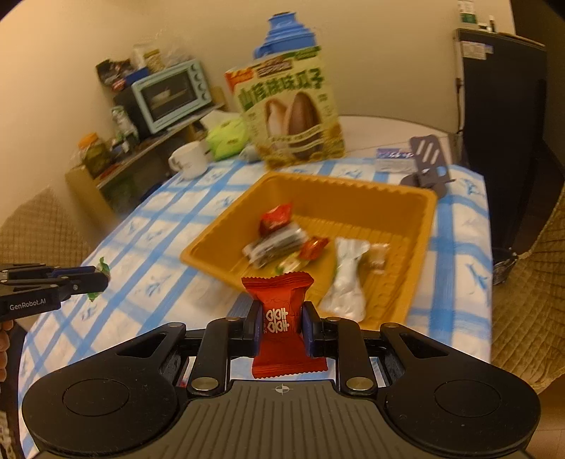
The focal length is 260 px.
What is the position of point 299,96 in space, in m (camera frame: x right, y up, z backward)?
(0.035, 0.289, -0.460)

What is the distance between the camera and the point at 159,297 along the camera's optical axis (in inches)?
14.69

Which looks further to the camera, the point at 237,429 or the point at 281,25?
the point at 281,25

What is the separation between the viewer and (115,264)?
1.579 feet

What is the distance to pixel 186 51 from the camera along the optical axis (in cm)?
114.6

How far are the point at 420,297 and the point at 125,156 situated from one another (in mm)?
1240

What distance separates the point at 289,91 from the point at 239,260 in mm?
337

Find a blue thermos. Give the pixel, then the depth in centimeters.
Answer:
[285,34], 45.4 centimeters

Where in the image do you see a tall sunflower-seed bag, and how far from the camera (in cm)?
(292, 112), 48.5 cm

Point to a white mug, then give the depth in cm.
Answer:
(189,161), 64.5 cm

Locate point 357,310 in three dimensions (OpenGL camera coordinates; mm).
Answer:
(76, -67, -253)

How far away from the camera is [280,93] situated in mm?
459

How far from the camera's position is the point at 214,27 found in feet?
3.271

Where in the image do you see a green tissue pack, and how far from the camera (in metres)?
(225,138), 0.693 metres

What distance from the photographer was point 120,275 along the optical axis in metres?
0.445

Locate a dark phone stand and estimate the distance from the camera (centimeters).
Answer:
(428, 166), 35.6 centimeters

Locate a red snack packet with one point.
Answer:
[281,320]

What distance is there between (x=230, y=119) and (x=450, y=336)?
742 millimetres

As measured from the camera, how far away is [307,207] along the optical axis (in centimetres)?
41.3

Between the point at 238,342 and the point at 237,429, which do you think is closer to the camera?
the point at 237,429

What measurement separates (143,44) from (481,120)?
170.6cm

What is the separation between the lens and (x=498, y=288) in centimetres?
53.3

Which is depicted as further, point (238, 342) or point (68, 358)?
point (68, 358)
